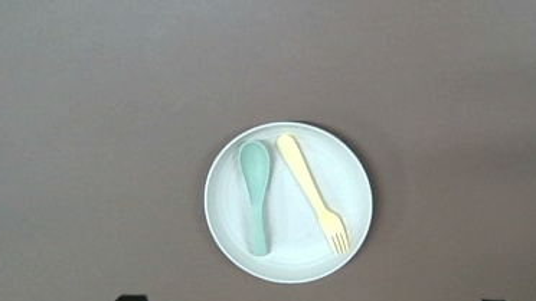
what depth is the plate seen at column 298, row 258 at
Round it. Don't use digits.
sixty-nine centimetres
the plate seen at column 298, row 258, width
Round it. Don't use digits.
twenty centimetres
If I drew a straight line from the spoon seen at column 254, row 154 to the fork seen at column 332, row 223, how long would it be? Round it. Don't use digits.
thirteen centimetres
